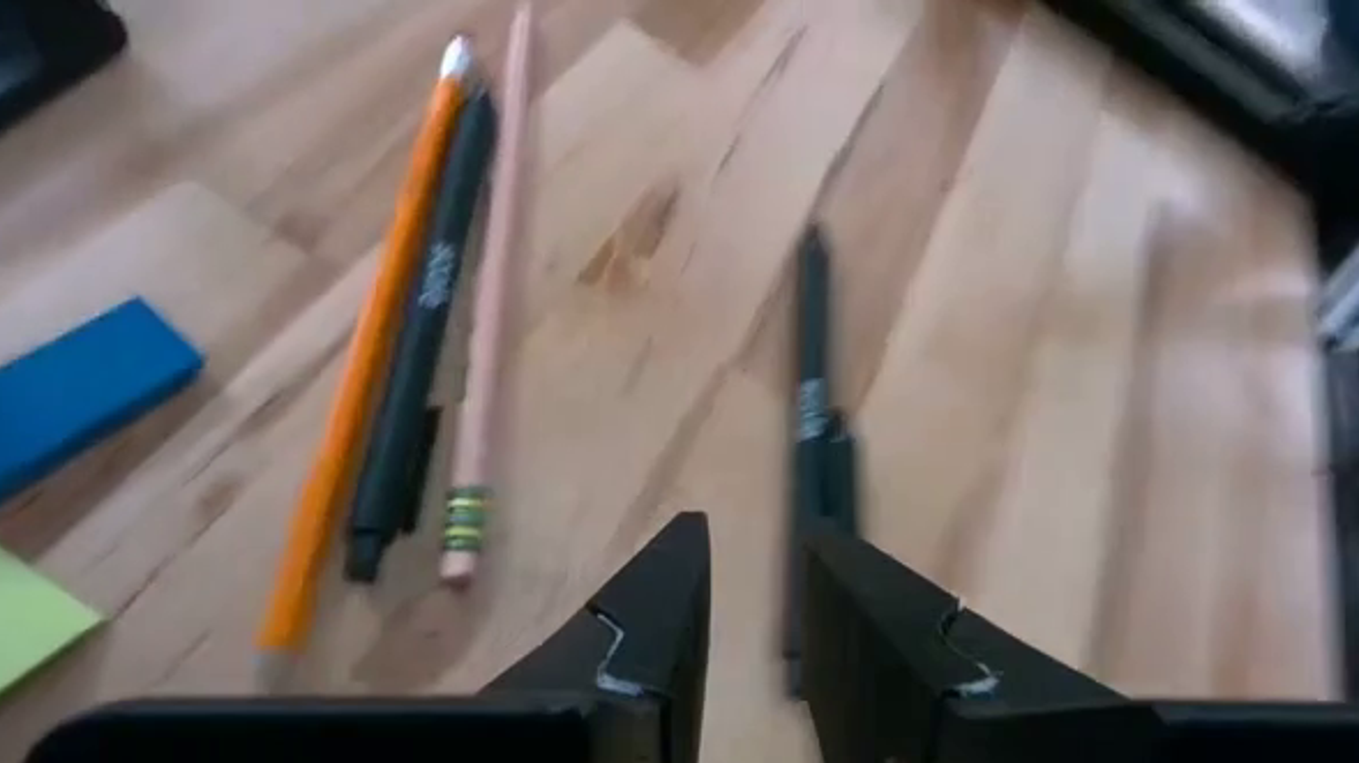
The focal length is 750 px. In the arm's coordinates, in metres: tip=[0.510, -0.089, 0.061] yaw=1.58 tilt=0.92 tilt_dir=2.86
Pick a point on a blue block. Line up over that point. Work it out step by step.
Blue block: at (56, 399)
Where the gripper would land: (633, 649)
Gap right in the picture: about -0.117 m
Gap up in the picture: about 0.034 m
Picture right, in the arm's axes = (cos(yaw), sin(yaw)) = (cos(1.58), sin(1.58)) = (-0.009, 1.000)
Picture up, in the arm's axes = (-sin(yaw), cos(yaw)) = (-1.000, -0.009)
Move = gap right * picture right + gap up * picture up = -0.117 * (-0.009, 1.000) + 0.034 * (-1.000, -0.009) = (-0.033, -0.117) m
Target = tip + move = (0.510, -0.089) + (-0.033, -0.117) = (0.477, -0.206) m
Distance to move = sqrt((-0.033)^2 + (-0.117)^2) = 0.122 m
Lined up before the move (within 0.02 m)? 0.122 >= 0.02, so no
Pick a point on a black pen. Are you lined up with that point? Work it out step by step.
Black pen: at (811, 402)
Where the gripper would land: (633, 649)
Gap right in the picture: about 0.046 m
Gap up in the picture: about 0.069 m
Picture right, in the arm's axes = (cos(yaw), sin(yaw)) = (cos(1.58), sin(1.58)) = (-0.009, 1.000)
Picture up, in the arm's axes = (-sin(yaw), cos(yaw)) = (-1.000, -0.009)
Move = gap right * picture right + gap up * picture up = 0.046 * (-0.009, 1.000) + 0.069 * (-1.000, -0.009) = (-0.069, 0.045) m
Target = tip + move = (0.510, -0.089) + (-0.069, 0.045) = (0.441, -0.044) m
Distance to move = sqrt((-0.069)^2 + 0.045^2) = 0.082 m
Lined up (within 0.02 m)? 0.082 >= 0.02, so no
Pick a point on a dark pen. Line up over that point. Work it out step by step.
Dark pen: at (425, 312)
Where the gripper would land: (633, 649)
Gap right in the picture: about -0.056 m
Gap up in the picture: about 0.072 m
Picture right, in the arm's axes = (cos(yaw), sin(yaw)) = (cos(1.58), sin(1.58)) = (-0.009, 1.000)
Picture up, in the arm's axes = (-sin(yaw), cos(yaw)) = (-1.000, -0.009)
Move = gap right * picture right + gap up * picture up = -0.056 * (-0.009, 1.000) + 0.072 * (-1.000, -0.009) = (-0.071, -0.057) m
Target = tip + move = (0.510, -0.089) + (-0.071, -0.057) = (0.439, -0.146) m
Distance to move = sqrt((-0.071)^2 + (-0.057)^2) = 0.091 m
Lined up before the move (within 0.02 m)? 0.091 >= 0.02, so no
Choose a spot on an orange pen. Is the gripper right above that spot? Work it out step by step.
Orange pen: at (370, 381)
Where the gripper would land: (633, 649)
Gap right in the picture: about -0.065 m
Gap up in the picture: about 0.053 m
Picture right, in the arm's axes = (cos(yaw), sin(yaw)) = (cos(1.58), sin(1.58)) = (-0.009, 1.000)
Picture up, in the arm's axes = (-sin(yaw), cos(yaw)) = (-1.000, -0.009)
Move = gap right * picture right + gap up * picture up = -0.065 * (-0.009, 1.000) + 0.053 * (-1.000, -0.009) = (-0.052, -0.065) m
Target = tip + move = (0.510, -0.089) + (-0.052, -0.065) = (0.458, -0.154) m
Distance to move = sqrt((-0.052)^2 + (-0.065)^2) = 0.083 m
Lined up (within 0.02 m)? 0.083 >= 0.02, so no
